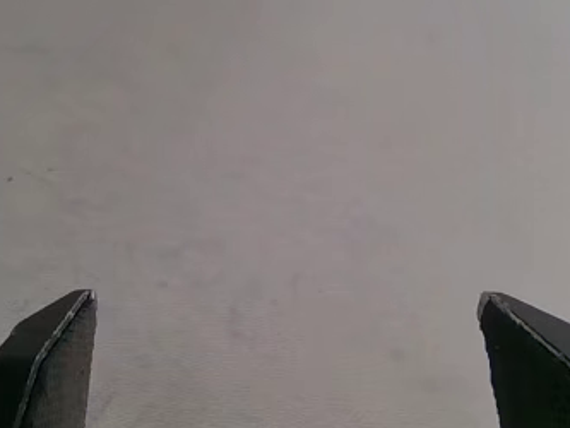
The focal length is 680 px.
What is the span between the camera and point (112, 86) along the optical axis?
0.721ft

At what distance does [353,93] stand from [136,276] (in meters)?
0.12

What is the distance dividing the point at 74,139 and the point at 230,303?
0.07 metres

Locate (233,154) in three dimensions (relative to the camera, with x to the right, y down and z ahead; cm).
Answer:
(-1.7, -1.9, 21.7)

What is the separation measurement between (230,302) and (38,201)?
2.35 inches

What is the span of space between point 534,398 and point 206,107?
0.527 ft

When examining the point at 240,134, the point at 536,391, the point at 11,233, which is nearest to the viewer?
the point at 536,391

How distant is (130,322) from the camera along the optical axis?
0.547ft

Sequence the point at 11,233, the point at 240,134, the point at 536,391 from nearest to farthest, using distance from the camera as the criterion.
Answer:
the point at 536,391, the point at 11,233, the point at 240,134

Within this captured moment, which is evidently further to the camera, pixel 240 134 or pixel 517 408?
pixel 240 134

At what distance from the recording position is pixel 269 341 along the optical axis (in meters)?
0.18

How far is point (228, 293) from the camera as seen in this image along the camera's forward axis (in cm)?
18.2

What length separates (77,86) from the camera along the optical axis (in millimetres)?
214

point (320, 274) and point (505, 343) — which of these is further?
point (320, 274)

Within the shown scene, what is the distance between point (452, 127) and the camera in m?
0.27

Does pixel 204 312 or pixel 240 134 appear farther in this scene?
pixel 240 134

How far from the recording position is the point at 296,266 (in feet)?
0.64

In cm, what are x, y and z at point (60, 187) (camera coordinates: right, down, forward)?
(-6.4, -0.8, 18.6)

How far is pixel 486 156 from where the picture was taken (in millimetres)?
262

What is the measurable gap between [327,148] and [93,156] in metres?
0.08

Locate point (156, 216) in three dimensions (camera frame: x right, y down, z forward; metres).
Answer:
(-0.037, 0.001, 0.191)

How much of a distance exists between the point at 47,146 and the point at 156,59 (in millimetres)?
59

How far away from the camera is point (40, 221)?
17.7 centimetres
